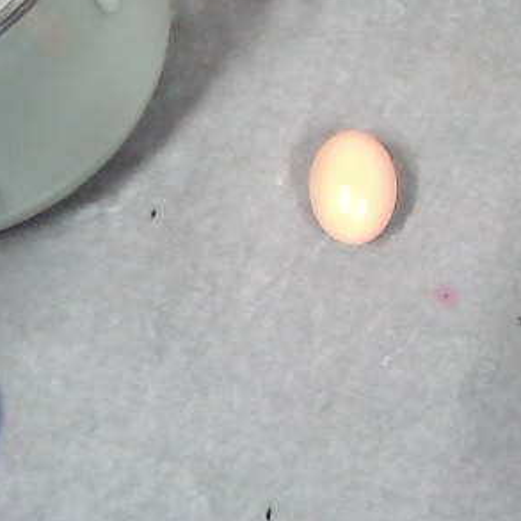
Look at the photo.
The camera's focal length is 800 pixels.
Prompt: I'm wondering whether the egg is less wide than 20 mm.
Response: no

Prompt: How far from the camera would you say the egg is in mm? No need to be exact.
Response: approximately 377 mm

